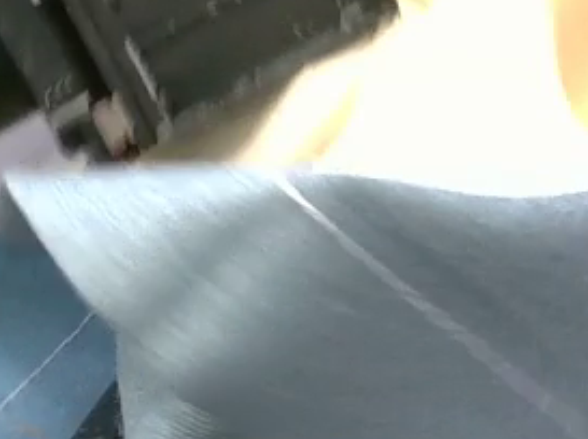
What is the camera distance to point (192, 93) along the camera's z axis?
0.738ft

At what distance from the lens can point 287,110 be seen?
243 mm

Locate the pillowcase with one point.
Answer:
[438,343]

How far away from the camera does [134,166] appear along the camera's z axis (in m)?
0.218

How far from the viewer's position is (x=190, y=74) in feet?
0.737
